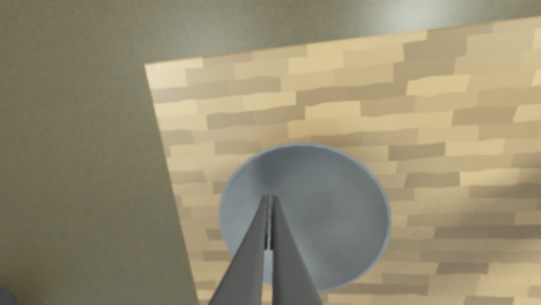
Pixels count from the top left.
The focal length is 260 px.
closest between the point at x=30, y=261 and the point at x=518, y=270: The point at x=518, y=270
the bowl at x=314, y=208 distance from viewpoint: 30.2 centimetres
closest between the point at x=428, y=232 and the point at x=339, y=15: The point at x=428, y=232
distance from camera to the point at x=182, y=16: 105.5 centimetres
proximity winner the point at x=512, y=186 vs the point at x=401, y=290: The point at x=512, y=186
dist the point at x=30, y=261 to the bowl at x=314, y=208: 208.0 centimetres
